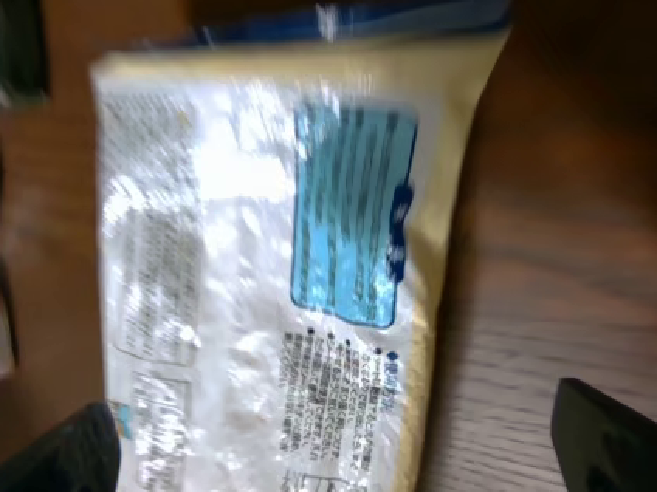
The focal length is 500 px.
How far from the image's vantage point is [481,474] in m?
0.16

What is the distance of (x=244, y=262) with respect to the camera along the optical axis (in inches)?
5.92

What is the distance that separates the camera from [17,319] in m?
0.29

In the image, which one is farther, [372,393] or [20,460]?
[372,393]

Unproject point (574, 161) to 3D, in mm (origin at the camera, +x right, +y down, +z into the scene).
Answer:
(66, -23, 137)

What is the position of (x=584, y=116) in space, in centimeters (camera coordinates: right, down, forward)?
(6.8, -3.4, 13.4)

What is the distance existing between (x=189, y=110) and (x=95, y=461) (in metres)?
0.09

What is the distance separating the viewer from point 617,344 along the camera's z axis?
13.8 centimetres

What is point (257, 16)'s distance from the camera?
0.18 m

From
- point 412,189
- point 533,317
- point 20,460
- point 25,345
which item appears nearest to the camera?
point 20,460

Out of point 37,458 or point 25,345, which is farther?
point 25,345

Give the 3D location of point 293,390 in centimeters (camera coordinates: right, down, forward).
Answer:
(-1.1, 4.3, 15.0)

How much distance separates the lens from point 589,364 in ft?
0.47

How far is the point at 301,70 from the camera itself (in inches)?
5.04

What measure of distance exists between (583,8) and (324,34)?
6.7 cm

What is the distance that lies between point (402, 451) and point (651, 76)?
0.12 meters

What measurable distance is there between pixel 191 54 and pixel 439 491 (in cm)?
16.0

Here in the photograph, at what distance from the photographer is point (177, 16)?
0.643 feet

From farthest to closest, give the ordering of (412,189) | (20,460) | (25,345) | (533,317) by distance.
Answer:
(25,345) → (533,317) → (412,189) → (20,460)

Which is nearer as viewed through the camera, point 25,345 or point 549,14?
point 549,14

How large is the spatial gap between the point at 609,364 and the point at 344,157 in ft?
0.31

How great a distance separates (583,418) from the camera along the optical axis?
84mm

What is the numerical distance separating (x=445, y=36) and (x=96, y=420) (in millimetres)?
111
